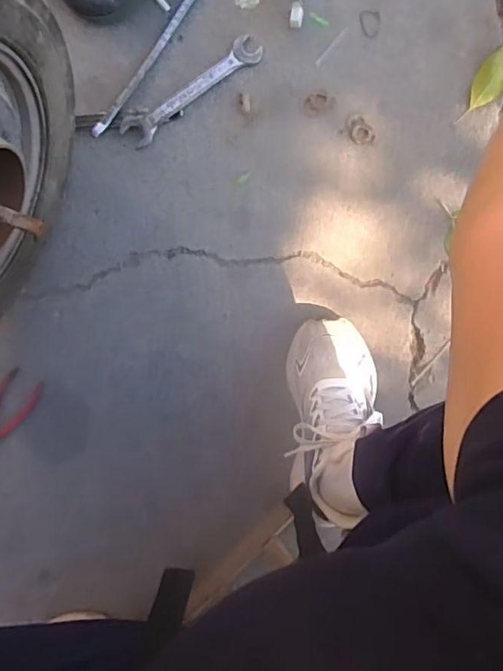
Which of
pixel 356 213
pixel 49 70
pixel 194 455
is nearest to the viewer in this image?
pixel 49 70

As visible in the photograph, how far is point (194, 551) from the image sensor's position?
29.07 inches

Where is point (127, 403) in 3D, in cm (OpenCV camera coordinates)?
(-16.4, 8.8, 69.5)

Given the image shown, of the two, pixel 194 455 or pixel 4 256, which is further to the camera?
pixel 194 455

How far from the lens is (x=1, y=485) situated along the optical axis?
0.715 metres

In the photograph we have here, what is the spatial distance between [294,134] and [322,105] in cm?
4.7

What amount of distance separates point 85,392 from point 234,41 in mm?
477

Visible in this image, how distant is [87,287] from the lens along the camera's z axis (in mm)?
663

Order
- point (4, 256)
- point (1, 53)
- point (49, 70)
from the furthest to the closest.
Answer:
point (4, 256), point (49, 70), point (1, 53)

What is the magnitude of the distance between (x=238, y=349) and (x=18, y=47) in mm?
408

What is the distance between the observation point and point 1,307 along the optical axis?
0.589m

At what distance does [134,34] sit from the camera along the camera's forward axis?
0.603m

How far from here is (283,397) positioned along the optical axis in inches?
27.17

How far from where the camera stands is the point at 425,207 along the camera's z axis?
62.5 centimetres

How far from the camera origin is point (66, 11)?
1.952 ft

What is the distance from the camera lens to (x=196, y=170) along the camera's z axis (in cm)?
63.2

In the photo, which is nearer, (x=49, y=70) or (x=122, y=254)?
(x=49, y=70)

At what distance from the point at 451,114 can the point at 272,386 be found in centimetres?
39.8

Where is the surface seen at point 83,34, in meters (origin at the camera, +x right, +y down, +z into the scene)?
(-0.205, -0.366, 0.608)

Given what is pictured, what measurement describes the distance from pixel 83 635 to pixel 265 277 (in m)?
0.441

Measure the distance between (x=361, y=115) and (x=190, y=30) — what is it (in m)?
0.227

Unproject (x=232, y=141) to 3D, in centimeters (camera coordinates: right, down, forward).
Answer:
(-2.4, -23.6, 62.0)
